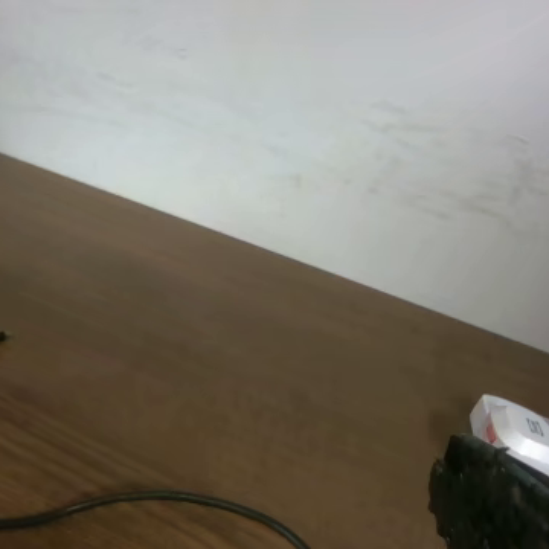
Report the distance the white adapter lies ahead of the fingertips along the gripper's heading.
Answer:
190 mm
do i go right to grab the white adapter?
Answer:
yes
